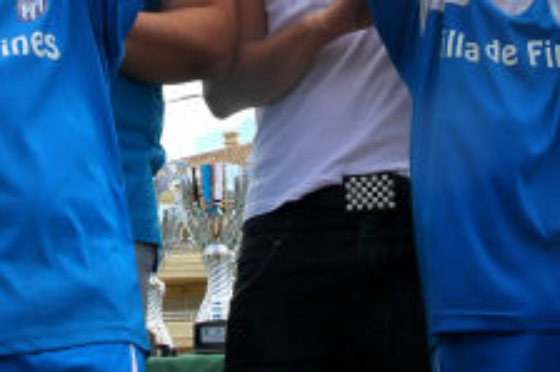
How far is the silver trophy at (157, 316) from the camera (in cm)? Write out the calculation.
Edge pixels: (152, 275), (166, 357)
True span ≈ 20.4 cm
Apparent span = sqrt((166 - 152)^2 + (357 - 275)^2) = 83 px
Focal length ≈ 1230 px
Depth = focal length * true span / apparent span = 1230 * 20.4 / 83 = 302.3 cm
